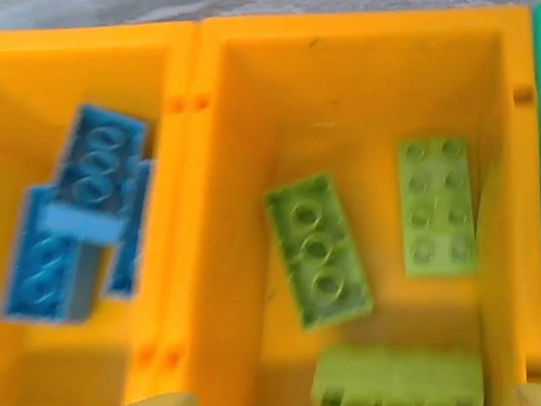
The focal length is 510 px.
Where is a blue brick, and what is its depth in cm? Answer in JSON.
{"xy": [123, 267], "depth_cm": 22.8}
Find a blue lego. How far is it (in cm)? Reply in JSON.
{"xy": [93, 191], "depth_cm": 22.7}
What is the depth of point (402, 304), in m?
0.230
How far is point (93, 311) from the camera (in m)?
0.249
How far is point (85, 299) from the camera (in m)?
0.243
